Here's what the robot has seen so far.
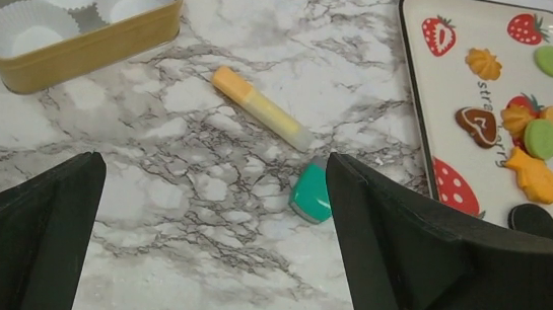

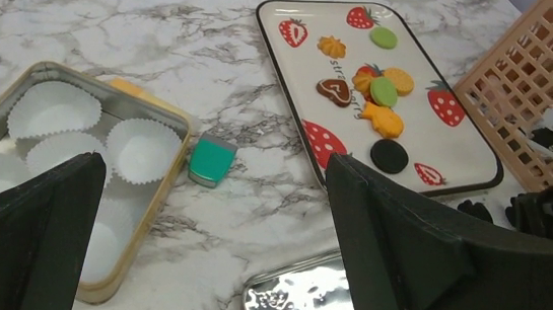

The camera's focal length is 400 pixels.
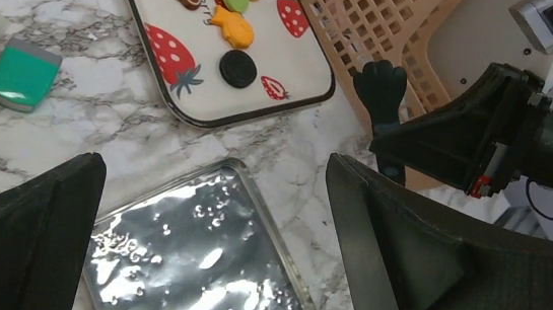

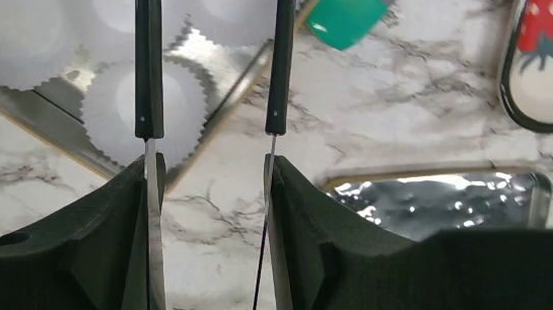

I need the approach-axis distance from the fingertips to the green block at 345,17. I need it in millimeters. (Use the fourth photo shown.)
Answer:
Roughly 130 mm.
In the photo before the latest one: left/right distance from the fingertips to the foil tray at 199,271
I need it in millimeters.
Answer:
Left 22 mm.
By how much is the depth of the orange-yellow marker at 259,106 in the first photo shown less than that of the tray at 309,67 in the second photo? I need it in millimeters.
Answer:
180 mm.
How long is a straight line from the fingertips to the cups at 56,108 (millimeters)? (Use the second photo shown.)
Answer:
Roughly 339 mm.
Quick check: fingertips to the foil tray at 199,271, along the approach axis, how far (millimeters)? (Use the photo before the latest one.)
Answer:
Roughly 36 mm.
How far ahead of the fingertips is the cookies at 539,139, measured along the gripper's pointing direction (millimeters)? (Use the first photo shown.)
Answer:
Roughly 173 mm.
